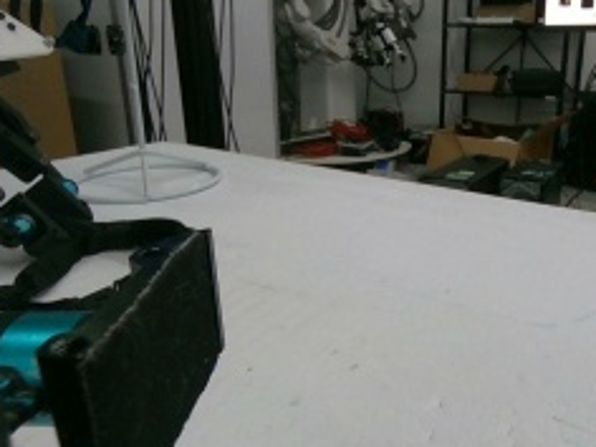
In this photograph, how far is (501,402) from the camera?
0.661ft

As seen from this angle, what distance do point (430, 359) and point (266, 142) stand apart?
8.221ft

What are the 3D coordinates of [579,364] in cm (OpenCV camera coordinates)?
(12.1, 6.1, 22.0)

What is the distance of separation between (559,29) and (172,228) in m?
1.56

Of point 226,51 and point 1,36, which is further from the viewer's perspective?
point 226,51

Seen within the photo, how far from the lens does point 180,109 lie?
1582 millimetres

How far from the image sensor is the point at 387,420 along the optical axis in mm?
199

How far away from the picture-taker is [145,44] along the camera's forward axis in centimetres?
152.4

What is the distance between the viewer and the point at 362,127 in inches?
121.11

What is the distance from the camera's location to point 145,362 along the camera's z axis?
0.08 meters

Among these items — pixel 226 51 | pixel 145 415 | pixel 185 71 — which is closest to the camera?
pixel 145 415

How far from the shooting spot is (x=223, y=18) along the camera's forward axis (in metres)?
1.62

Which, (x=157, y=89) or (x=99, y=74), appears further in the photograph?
(x=99, y=74)

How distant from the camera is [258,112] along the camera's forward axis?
8.600ft

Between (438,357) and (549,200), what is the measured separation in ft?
5.48

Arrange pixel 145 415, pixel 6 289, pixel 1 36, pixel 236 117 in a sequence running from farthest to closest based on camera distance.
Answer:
pixel 236 117, pixel 1 36, pixel 6 289, pixel 145 415

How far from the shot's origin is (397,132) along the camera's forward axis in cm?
323.4

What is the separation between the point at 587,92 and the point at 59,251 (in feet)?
9.13

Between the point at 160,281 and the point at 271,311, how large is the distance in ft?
0.68

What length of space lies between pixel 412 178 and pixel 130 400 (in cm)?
284.7

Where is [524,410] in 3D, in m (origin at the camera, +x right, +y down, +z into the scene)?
(0.085, 0.071, 0.196)

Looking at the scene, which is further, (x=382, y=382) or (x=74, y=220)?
(x=74, y=220)

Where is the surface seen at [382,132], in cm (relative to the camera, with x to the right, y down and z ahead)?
(50.0, -53.1, 319.0)
